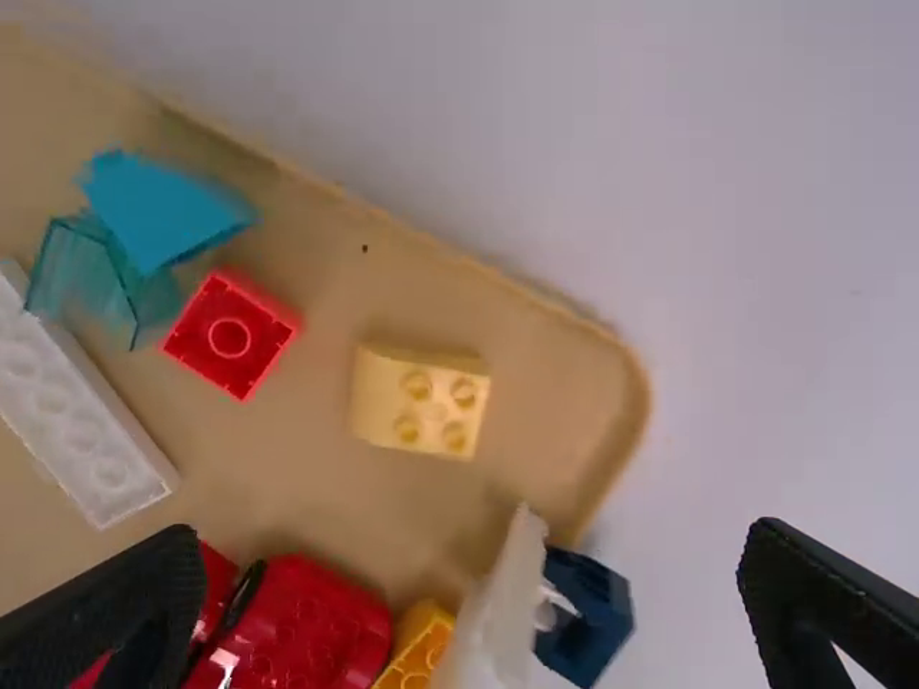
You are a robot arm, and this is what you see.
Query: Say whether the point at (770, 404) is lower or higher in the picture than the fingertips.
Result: In the picture, the point at (770, 404) appears higher than the fingertips.
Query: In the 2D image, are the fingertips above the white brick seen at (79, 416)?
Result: No.
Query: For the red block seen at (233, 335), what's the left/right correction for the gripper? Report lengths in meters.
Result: Roughly 0.079 meters to the left for the red block seen at (233, 335).
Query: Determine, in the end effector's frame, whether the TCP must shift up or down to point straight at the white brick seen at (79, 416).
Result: In the gripper's frame, the vertical direction toward the white brick seen at (79, 416) is down.
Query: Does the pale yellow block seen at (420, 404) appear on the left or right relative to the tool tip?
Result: Left for the pale yellow block seen at (420, 404).
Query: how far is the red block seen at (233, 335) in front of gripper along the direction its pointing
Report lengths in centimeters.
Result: Roughly 9.8 centimeters.
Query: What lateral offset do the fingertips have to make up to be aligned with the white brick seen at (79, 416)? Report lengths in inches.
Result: Should be 5.5 inches to the left.
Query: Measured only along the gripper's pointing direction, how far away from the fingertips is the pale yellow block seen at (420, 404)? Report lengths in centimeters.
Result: Still 9.9 centimeters.
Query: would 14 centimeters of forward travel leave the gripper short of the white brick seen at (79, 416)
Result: no
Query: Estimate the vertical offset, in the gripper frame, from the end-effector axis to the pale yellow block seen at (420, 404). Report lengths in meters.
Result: For the arm to point straight at the pale yellow block seen at (420, 404), its up/down shift in the tool frame is 0.032 meters down.
